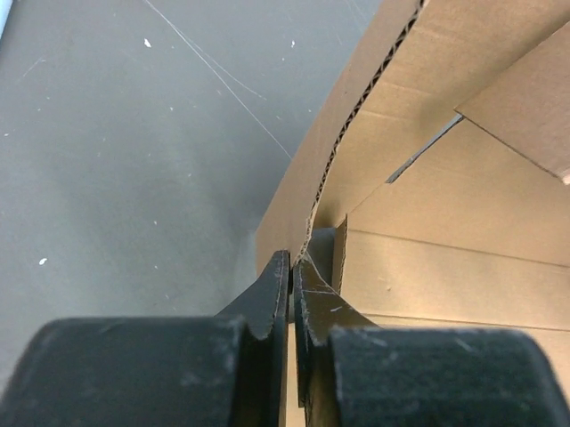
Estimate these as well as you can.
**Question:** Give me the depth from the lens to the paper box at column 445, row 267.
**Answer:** about 10.6 in

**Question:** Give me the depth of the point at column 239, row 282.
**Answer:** about 9.0 in

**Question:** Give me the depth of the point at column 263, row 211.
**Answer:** about 9.6 in

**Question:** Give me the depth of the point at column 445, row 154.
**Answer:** about 7.0 in

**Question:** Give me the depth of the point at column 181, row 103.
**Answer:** about 9.5 in

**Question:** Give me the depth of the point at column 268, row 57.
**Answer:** about 10.8 in

